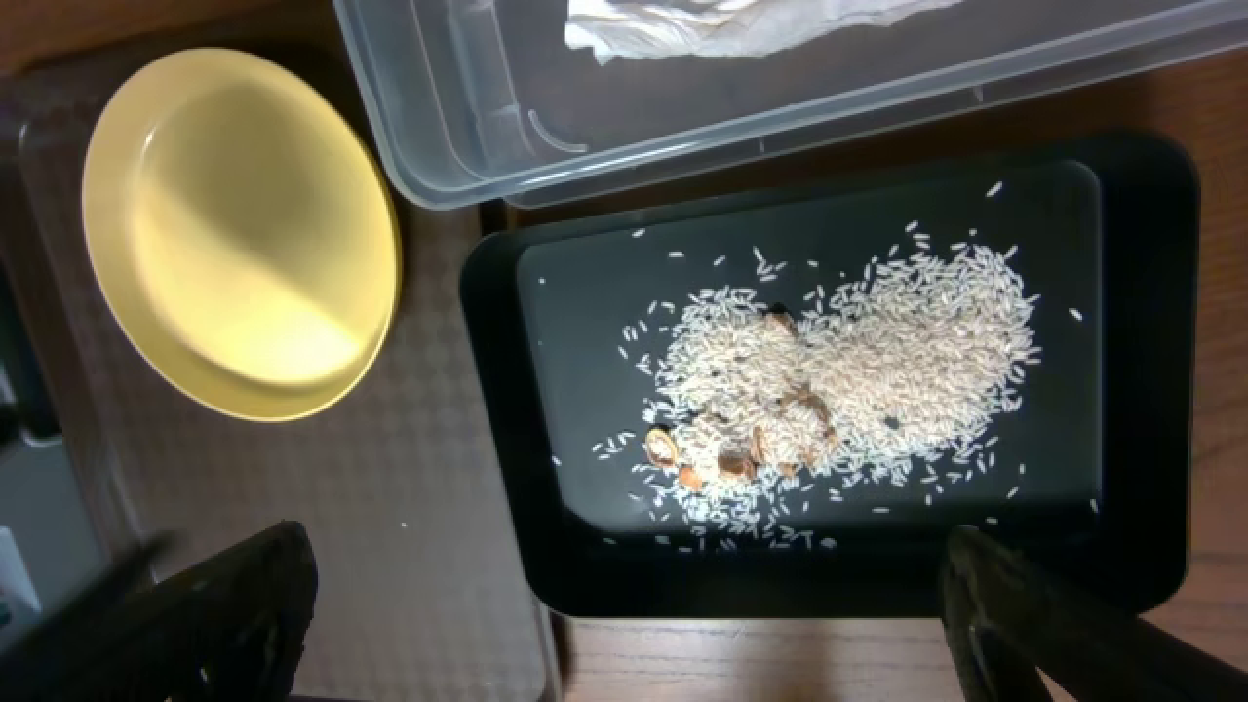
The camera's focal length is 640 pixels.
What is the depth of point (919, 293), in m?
0.268
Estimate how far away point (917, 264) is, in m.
0.266
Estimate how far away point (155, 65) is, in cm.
30.2
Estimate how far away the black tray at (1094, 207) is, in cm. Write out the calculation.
Physical span ~ 28.0 cm
Opposite edges: (484, 385), (1190, 372)
Apparent span = sqrt((1190 - 484)**2 + (385 - 372)**2) = 706 px
Depth = focal length * physical span / apparent span = 640 * 28.0 / 706 = 25.4 cm
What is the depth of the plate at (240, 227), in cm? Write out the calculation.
Physical span ~ 18.4 cm
Opposite edges: (142, 70), (338, 396)
Apparent span = sqrt((338 - 142)**2 + (396 - 70)**2) = 380 px
Depth = focal length * physical span / apparent span = 640 * 18.4 / 380 = 31.0 cm
